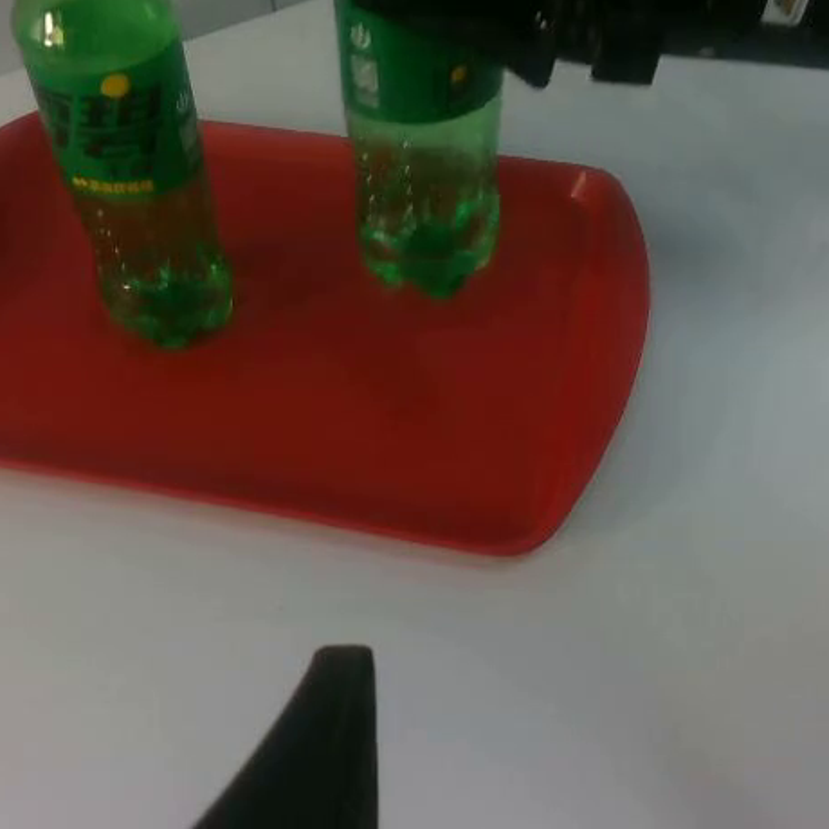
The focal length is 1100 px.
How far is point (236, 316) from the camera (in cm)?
55.6
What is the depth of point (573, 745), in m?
0.409
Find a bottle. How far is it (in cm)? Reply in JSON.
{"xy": [96, 26], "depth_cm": 42.3}
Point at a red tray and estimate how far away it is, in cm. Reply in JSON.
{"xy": [352, 404], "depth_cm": 51.6}
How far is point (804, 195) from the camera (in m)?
0.606
